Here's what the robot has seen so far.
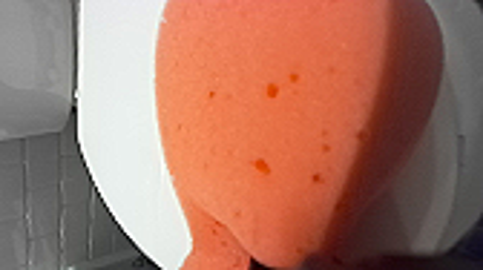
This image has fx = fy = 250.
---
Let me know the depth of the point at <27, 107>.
roughly 44.8 cm
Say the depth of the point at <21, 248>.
roughly 67.6 cm
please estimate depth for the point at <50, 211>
roughly 69.9 cm
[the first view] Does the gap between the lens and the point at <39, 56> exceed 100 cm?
no
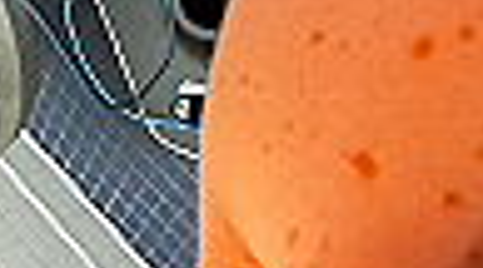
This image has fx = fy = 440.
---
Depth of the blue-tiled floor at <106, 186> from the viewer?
roughly 103.8 cm
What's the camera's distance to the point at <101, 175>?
roughly 103.4 cm
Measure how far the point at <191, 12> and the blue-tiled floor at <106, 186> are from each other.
roughly 70.5 cm
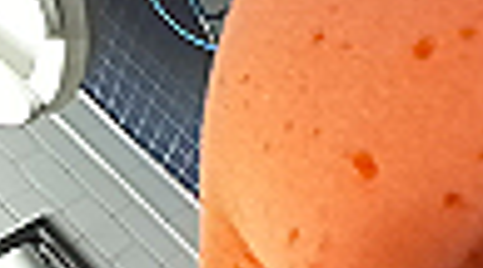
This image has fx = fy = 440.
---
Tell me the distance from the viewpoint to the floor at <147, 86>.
roughly 99.1 cm
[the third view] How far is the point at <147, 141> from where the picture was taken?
roughly 107.9 cm
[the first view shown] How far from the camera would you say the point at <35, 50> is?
roughly 42.0 cm
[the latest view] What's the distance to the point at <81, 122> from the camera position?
roughly 111.5 cm
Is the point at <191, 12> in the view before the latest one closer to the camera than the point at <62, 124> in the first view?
yes
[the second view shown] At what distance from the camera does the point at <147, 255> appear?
roughly 103.2 cm
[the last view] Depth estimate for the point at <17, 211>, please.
roughly 93.2 cm
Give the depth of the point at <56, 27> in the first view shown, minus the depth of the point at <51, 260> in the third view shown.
-46.4 cm
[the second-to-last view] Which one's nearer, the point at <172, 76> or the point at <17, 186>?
the point at <172, 76>
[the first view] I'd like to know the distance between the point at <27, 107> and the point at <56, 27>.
roughly 15.3 cm
